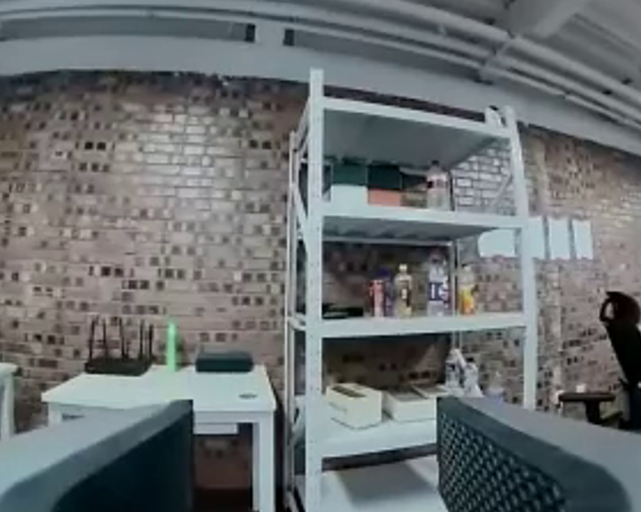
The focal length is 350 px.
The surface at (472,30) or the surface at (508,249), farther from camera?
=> the surface at (508,249)
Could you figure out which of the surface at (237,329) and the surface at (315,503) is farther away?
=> the surface at (237,329)
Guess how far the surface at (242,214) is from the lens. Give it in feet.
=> 5.8 ft
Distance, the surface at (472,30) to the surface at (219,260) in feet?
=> 6.1 ft
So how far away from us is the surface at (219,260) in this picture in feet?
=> 5.6 ft
